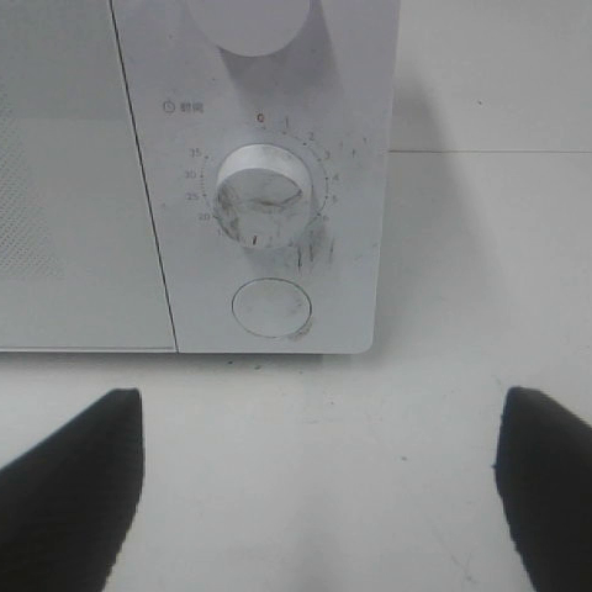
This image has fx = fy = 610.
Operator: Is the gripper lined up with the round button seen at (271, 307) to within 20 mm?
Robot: No.
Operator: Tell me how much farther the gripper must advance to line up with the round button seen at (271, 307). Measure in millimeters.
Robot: 153
